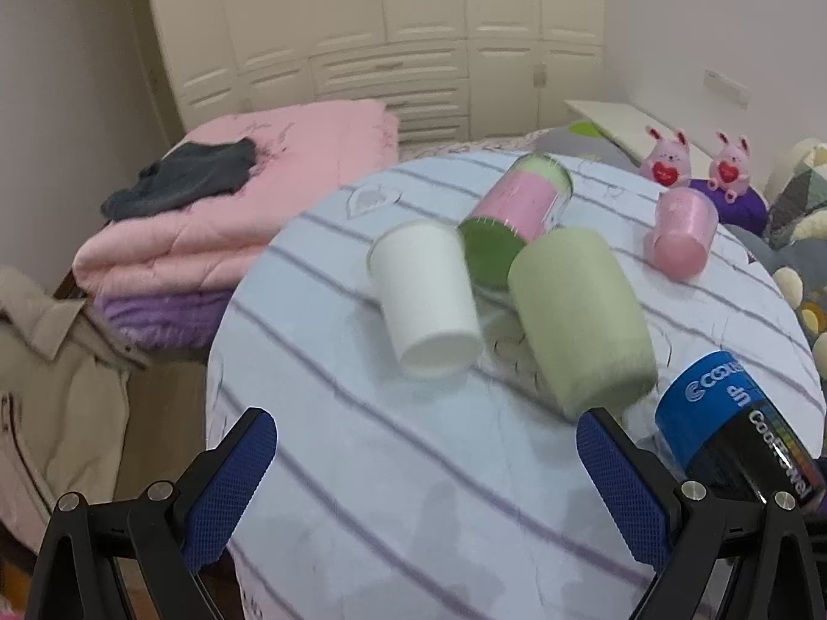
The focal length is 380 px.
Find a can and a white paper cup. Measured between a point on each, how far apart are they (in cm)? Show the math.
Can: at (728, 435), depth ≈ 12.8 cm
White paper cup: at (417, 262), depth ≈ 23.0 cm
Offset across the image ≈ 17.5 cm
Depth offset = 23.0 - 12.8 = 10.2 cm
Straight-line distance = √(offset across the image² + depth offset²) = √(17.5² + 10.2²) = 20.3 cm
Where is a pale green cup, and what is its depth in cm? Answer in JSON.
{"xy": [582, 320], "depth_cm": 18.6}
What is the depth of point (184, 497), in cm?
6.2
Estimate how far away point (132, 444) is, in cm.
49.7
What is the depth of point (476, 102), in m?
1.774
